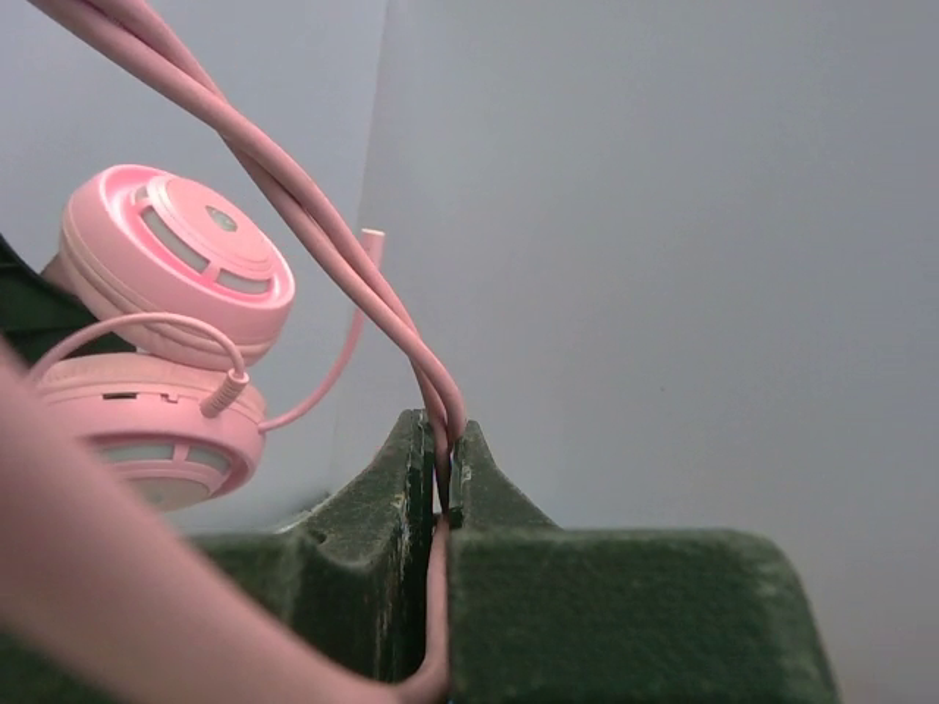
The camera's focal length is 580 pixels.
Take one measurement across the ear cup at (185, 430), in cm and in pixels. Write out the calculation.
True span ≈ 8.5 cm
Endpoints: (99, 355), (244, 481)
Span in the image = √((244 - 99)² + (481 - 355)²) = 192 px
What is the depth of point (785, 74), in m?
0.525
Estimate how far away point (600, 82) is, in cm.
64.3
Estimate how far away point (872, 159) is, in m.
0.498
